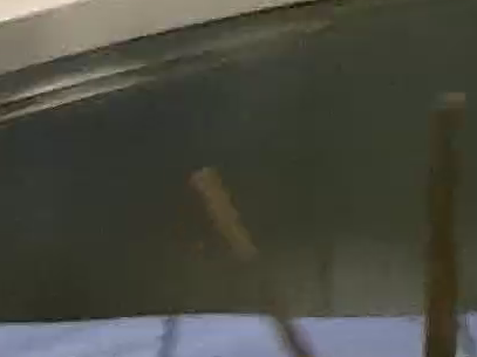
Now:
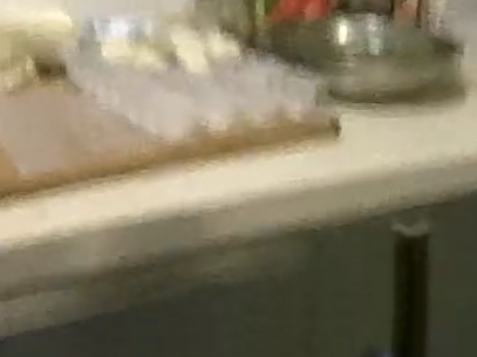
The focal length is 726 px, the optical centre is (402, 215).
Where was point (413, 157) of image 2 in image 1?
out of view
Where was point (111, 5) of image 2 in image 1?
out of view
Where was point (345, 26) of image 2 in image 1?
out of view
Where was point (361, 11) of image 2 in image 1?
out of view
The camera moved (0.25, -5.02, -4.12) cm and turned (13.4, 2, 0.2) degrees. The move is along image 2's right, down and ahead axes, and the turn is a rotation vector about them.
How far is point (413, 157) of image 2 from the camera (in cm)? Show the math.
Match in image 1: out of view, so can't triangulate
Estimated depth ≈ 71.9 cm
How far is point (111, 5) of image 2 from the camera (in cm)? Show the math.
Match in image 1: out of view, so can't triangulate
Estimated depth ≈ 95.4 cm
